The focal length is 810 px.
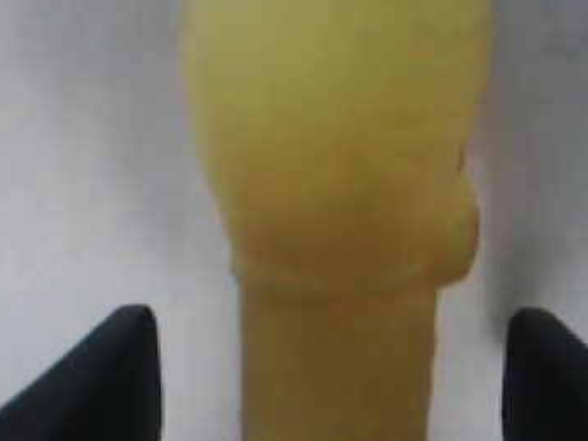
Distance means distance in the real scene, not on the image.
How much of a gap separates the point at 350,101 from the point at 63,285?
0.084 metres

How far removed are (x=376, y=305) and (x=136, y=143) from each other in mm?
68

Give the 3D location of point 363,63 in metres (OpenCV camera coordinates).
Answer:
(0.008, -0.017, 0.089)

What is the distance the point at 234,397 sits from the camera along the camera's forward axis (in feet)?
0.490

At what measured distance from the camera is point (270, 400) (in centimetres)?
10.5

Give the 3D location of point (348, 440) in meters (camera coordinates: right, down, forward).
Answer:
(0.007, 0.027, 0.103)

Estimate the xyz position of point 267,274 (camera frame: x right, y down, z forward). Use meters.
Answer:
(-0.003, 0.006, 0.100)

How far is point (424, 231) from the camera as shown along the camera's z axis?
0.098 metres

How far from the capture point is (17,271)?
156 millimetres

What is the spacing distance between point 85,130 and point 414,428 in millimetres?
82

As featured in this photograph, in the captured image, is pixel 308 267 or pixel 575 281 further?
pixel 575 281

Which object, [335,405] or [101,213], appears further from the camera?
[101,213]

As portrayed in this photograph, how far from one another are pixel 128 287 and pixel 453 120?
0.078 meters

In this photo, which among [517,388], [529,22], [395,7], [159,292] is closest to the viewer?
[395,7]

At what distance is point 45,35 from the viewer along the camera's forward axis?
150mm

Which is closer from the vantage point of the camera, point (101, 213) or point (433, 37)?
point (433, 37)

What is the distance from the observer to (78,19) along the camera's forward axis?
148 millimetres

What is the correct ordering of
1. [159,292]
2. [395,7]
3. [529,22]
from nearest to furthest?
[395,7] → [529,22] → [159,292]

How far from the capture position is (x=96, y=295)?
0.153 metres

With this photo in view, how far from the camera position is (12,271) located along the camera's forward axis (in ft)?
0.513

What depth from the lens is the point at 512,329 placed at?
11.2 centimetres

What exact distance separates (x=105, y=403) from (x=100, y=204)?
0.209 feet

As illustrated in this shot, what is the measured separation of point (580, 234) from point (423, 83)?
0.055 metres
